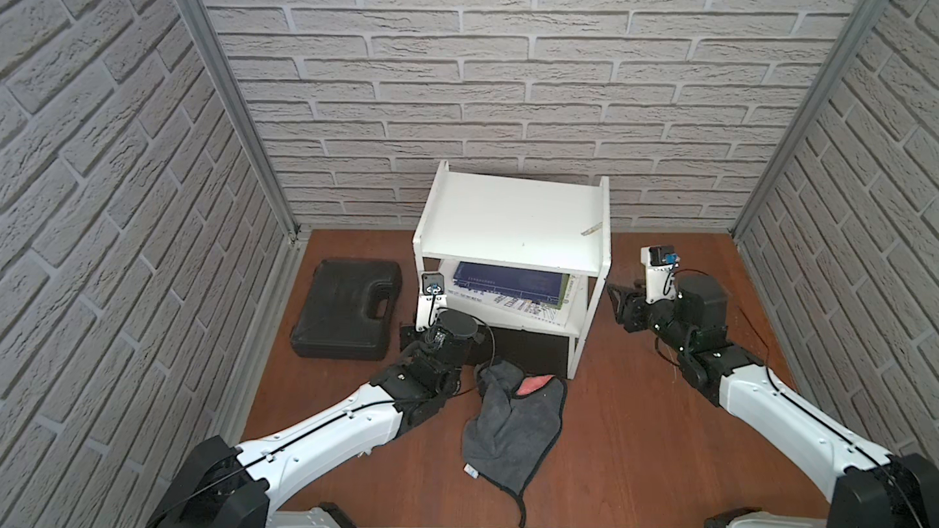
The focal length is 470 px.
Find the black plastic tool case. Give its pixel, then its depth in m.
(324, 311), 1.002 m
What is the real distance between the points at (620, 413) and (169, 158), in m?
0.930
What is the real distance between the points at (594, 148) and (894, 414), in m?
0.744
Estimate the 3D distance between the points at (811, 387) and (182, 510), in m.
1.114
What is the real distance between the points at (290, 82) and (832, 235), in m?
1.126
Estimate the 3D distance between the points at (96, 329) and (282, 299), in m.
0.460
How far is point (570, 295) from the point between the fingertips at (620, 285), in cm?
9.3
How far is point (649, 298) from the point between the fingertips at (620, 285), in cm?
11.1
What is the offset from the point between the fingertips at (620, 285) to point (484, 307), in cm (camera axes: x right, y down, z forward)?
-24.9, 4.2, 0.0
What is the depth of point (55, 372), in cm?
58.7
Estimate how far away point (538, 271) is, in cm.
71.0
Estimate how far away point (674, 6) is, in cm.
84.2
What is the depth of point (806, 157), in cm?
101.0
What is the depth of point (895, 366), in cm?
78.1
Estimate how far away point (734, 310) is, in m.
1.083
